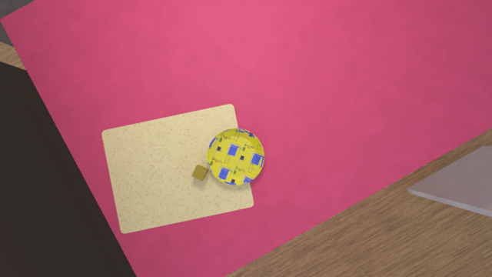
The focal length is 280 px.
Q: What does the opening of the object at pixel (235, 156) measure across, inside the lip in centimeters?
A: 17cm.
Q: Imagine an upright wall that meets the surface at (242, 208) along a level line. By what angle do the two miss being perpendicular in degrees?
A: 2°.
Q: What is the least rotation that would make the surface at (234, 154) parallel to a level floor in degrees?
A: 0°.
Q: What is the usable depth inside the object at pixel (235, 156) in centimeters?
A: 2cm.
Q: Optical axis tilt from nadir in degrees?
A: 1°.
